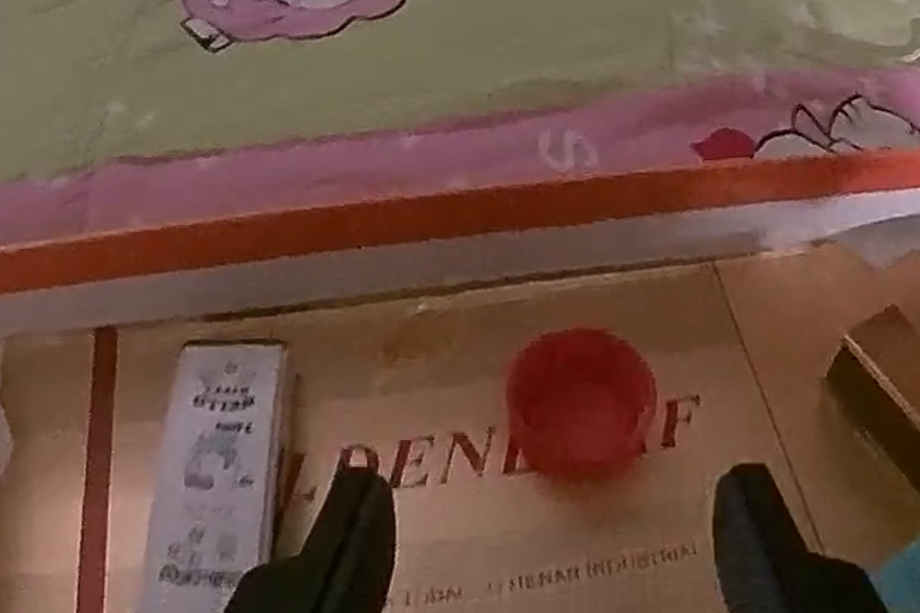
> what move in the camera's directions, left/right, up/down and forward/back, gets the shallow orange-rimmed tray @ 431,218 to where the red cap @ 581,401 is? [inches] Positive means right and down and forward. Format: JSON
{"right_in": 1.2, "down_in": 1.5, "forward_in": -0.2}
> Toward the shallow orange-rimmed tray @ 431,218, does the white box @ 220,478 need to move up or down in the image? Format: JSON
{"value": "up"}
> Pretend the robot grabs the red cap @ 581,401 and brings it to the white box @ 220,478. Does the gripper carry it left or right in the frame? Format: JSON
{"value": "left"}
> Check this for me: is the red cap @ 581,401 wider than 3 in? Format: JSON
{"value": false}
